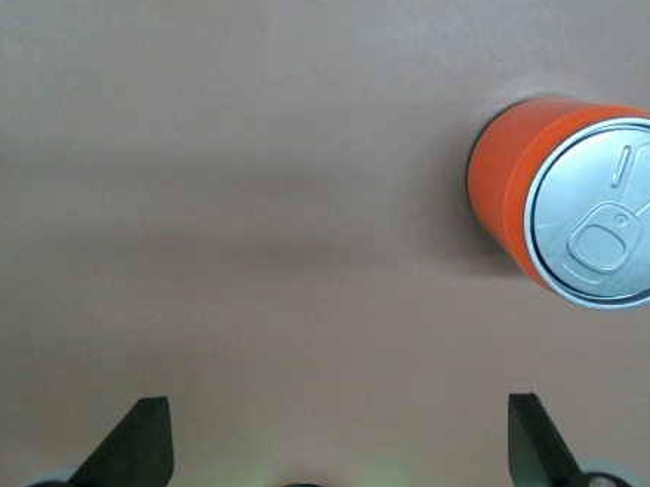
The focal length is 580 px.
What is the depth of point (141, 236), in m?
0.681
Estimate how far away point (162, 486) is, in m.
0.146
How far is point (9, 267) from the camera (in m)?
0.686
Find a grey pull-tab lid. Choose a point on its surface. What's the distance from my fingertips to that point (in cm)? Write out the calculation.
Where the fingertips would meet: at (340, 403), depth ≈ 16.4 cm
Grey pull-tab lid: at (622, 199), depth ≈ 46.9 cm
Ahead = object depth − fingertip depth = 46.9 − 16.4 = 30.5 cm
Right of the fingertips ≈ 21.2 cm
Down from the fingertips ≈ -5.6 cm
Straight-line distance = √(ahead² + right² + down²) = √(30.5² + 21.2² + (-5.6)²) = 37.6 cm
